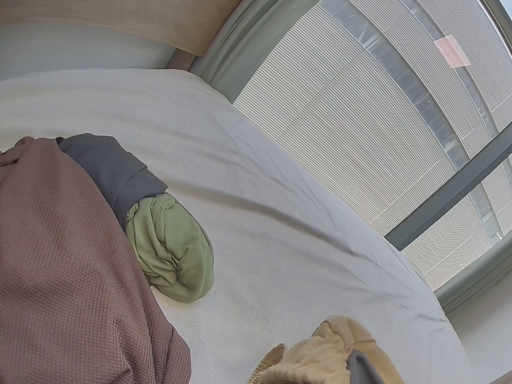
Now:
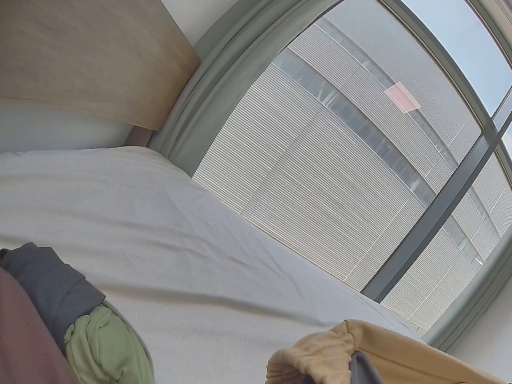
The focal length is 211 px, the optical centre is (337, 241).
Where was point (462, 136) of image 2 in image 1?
[508, 104]
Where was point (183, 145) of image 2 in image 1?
[226, 72]
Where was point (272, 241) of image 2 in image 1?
[306, 175]
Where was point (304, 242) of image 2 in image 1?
[334, 182]
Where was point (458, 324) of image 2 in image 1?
[467, 290]
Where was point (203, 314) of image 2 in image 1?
[253, 219]
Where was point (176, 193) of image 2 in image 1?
[220, 116]
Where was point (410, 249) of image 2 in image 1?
[436, 206]
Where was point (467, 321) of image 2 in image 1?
[476, 288]
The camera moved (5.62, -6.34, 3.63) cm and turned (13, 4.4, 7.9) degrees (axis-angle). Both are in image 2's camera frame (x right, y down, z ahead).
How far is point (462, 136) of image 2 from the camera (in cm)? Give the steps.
Same point in image 1: (508, 104)
Lens distortion: too large to triangulate
Depth by eye ≈ 139.2 cm
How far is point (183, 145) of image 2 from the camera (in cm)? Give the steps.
Same point in image 1: (226, 72)
Lens distortion: too large to triangulate
Depth by eye ≈ 79.4 cm
